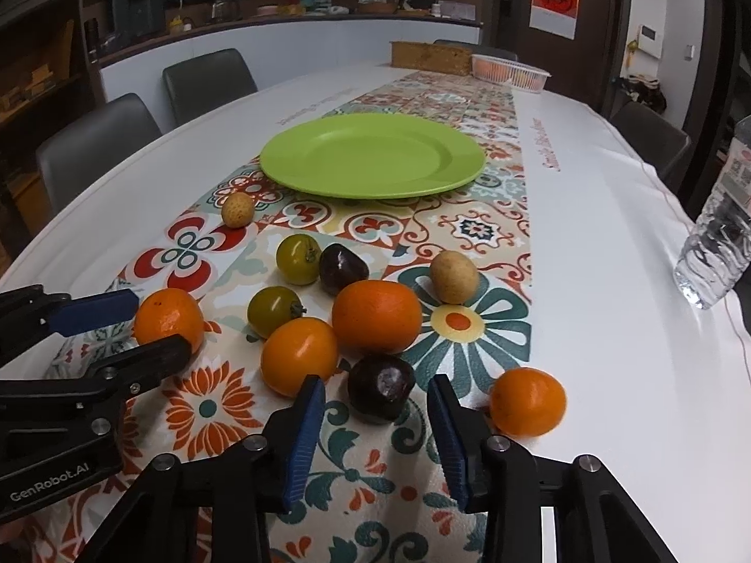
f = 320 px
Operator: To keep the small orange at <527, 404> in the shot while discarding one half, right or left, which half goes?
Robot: Left
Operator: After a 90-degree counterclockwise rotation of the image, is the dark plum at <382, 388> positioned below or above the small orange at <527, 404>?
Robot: Below
